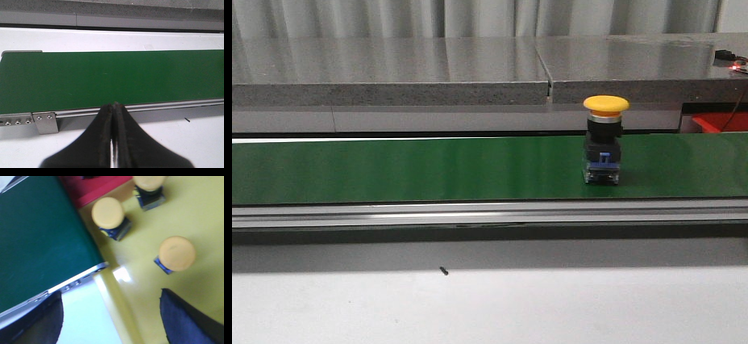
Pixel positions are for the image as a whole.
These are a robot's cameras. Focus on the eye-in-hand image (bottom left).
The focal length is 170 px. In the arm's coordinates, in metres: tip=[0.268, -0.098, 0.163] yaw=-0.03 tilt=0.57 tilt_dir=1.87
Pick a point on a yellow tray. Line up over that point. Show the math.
Yellow tray: at (195, 221)
Going straight down, the gripper lands at: (134, 293)
Error right in the picture ≈ 0.095 m
Error up in the picture ≈ 0.103 m
Picture right, in the arm's axes = (cos(yaw), sin(yaw)) = (cos(-0.03), sin(-0.03)) = (1.000, -0.030)
Picture up, in the arm's axes = (-sin(yaw), cos(yaw)) = (0.030, 1.000)
Move = error right × picture right + error up × picture up = 0.095 × (1.000, -0.030) + 0.103 × (0.030, 1.000) = (0.098, 0.100) m
Goal = tip + move = (0.268, -0.098) + (0.098, 0.100) = (0.366, 0.002) m
Distance to move = √(0.098² + 0.100²) = 0.140 m
Lined up before the move (within 0.02 m)? 0.140 ≥ 0.02, so no
